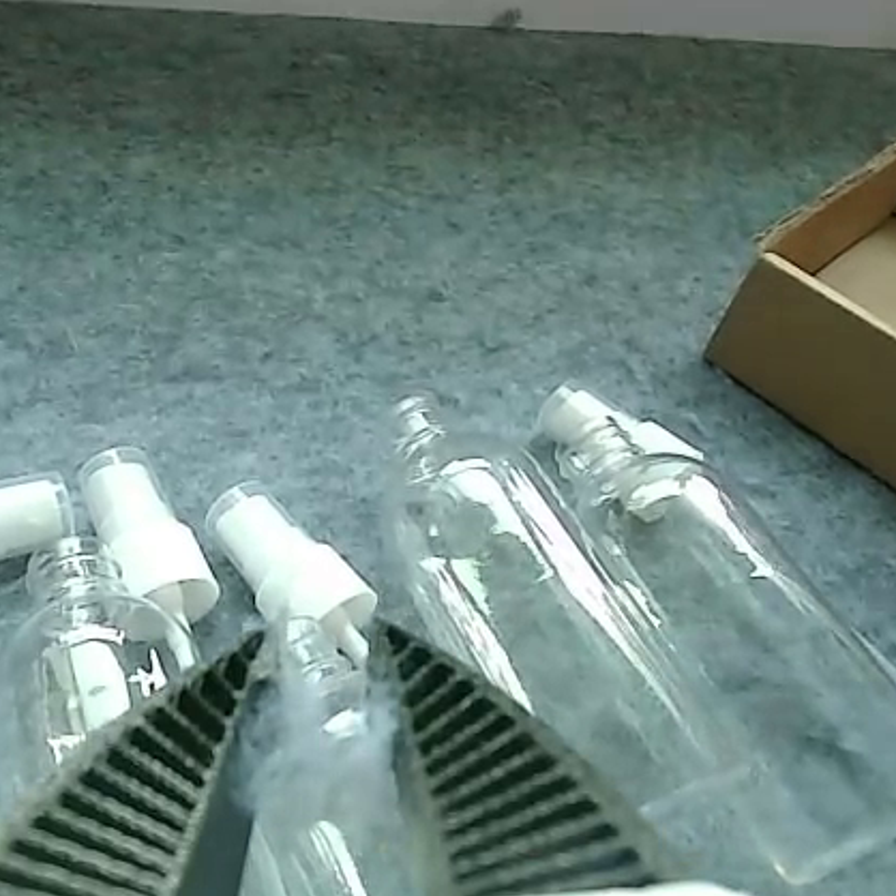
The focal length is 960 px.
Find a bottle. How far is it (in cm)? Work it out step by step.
Position in the image: (856, 766)
Edge pixels: (584, 393), (890, 838)
Apparent size = sqrt((890 - 584)**2 + (838 - 393)**2) = 540 px
True size ~ 12.8 cm
Distance = focal length * true size / apparent size = 960 * 12.8 / 540 = 22.8 cm
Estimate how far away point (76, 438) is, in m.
0.254
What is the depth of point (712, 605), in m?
0.249
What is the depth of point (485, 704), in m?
0.113
